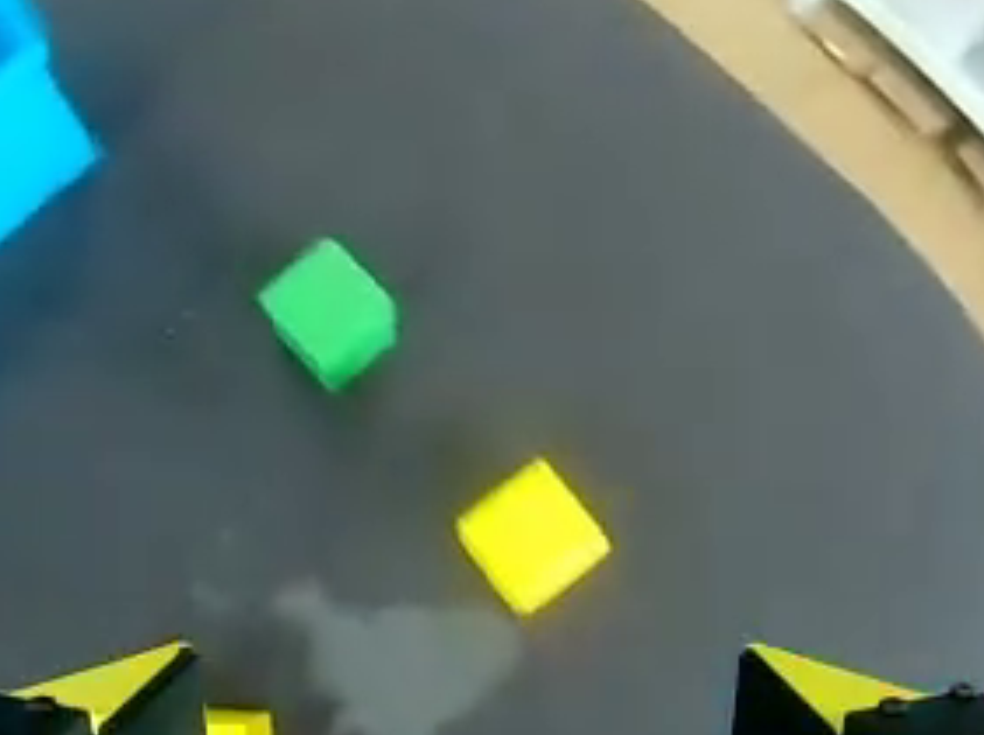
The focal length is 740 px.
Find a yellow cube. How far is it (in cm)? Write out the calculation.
Position in the image: (530, 537)
Opposite edges: (497, 492), (570, 586)
Span in the image = √((570 - 497)² + (586 - 492)²) = 119 px
True span ≈ 3.2 cm
Distance = focal length × true span / span in the image = 740 × 3.2 / 119 = 19.9 cm
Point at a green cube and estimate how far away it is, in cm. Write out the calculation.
Position in the image: (327, 309)
Opposite edges: (290, 350), (371, 278)
Span in the image = √((371 - 290)² + (350 - 278)²) = 108 px
True span ≈ 3.2 cm
Distance = focal length × true span / span in the image = 740 × 3.2 / 108 = 21.9 cm
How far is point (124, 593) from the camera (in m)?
0.210
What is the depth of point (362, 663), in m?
0.209
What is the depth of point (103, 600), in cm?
20.9
